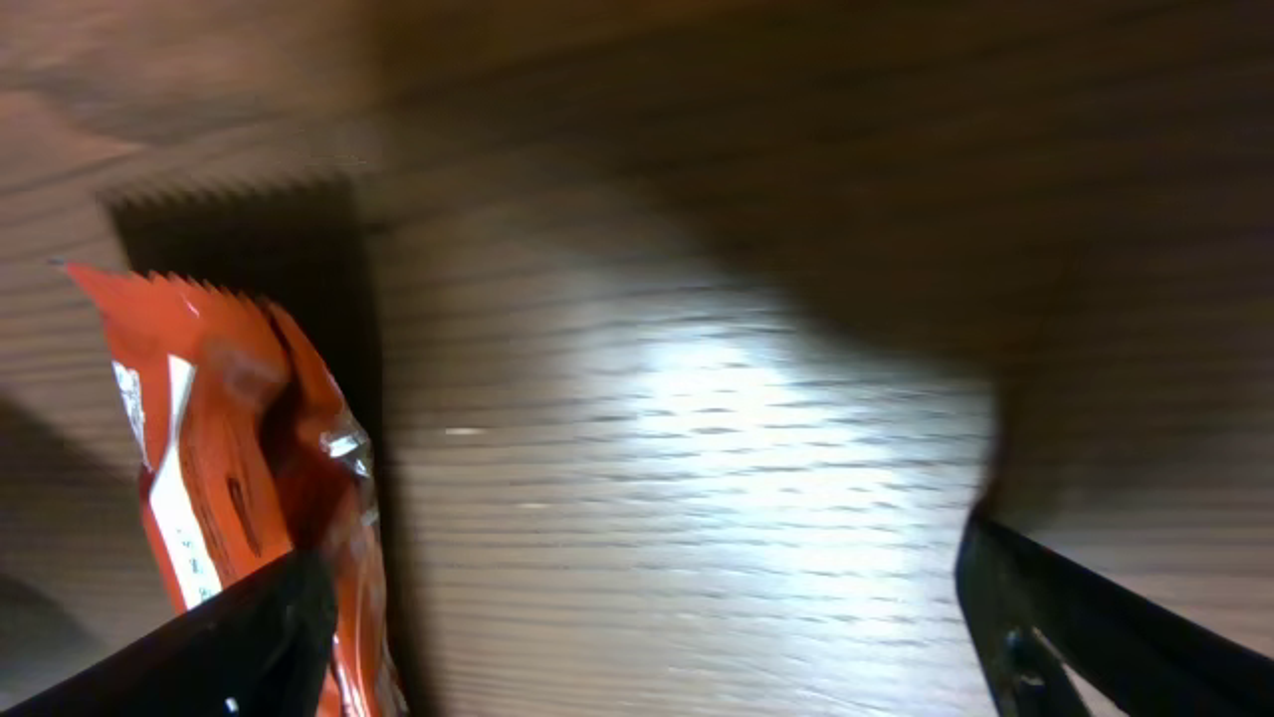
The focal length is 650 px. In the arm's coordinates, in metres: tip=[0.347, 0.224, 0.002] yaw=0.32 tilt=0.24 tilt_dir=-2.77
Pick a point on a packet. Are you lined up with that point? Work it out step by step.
Packet: at (259, 488)
Going straight down, the gripper lands at: (651, 529)
Offset right in the picture ≈ -0.056 m
Offset up in the picture ≈ 0.011 m
Picture right, in the arm's axes = (cos(yaw), sin(yaw)) = (cos(0.32), sin(0.32)) = (0.949, 0.315)
Picture up, in the arm's axes = (-sin(yaw), cos(yaw)) = (-0.315, 0.949)
Move = offset right * picture right + offset up * picture up = -0.056 * (0.949, 0.315) + 0.011 * (-0.315, 0.949) = (-0.057, -0.007) m
Target = tip + move = (0.347, 0.224) + (-0.057, -0.007) = (0.290, 0.217) m
Distance to move = sqrt((-0.057)^2 + (-0.007)^2) = 0.057 m
Lined up (within 0.02 m)? 0.057 >= 0.02, so no
